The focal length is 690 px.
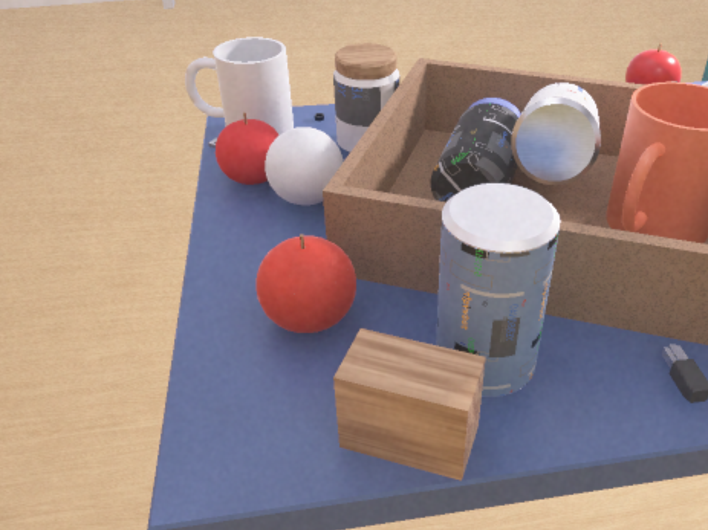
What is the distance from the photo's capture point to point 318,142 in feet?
1.87

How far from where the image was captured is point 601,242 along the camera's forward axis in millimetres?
434

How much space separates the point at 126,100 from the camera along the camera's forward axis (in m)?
2.67

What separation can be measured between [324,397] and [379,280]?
117mm

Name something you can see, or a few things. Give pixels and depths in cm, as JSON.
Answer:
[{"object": "jar", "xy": [477, 150], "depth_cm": 54.0}, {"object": "mug", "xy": [676, 159], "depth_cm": 48.4}]

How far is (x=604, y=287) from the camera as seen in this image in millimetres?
454

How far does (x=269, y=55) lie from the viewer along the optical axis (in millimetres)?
696

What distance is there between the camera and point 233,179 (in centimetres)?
62.6

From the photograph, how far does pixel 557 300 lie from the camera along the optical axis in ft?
1.55

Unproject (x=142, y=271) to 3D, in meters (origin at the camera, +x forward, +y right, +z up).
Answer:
(1.835, -0.542, -0.016)

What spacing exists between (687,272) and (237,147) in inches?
14.81

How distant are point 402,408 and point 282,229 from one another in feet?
0.85

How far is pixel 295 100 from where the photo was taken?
263.3 centimetres

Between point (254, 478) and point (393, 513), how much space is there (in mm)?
81

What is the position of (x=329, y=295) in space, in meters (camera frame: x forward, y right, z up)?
(0.446, -0.015, -0.020)
